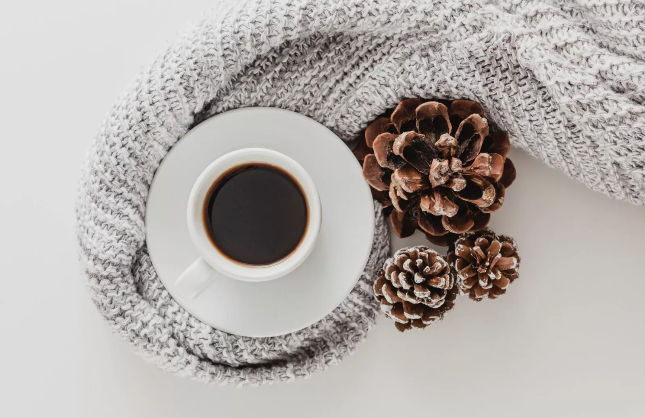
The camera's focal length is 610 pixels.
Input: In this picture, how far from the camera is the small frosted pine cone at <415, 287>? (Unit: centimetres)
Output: 39.8 cm.
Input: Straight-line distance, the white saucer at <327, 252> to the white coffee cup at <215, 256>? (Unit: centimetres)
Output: 7.7 cm.
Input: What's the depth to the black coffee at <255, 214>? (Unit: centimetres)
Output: 39.8 cm.
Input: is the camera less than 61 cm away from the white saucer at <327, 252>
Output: Yes.
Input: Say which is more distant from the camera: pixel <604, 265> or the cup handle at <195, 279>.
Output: Pixel <604, 265>.
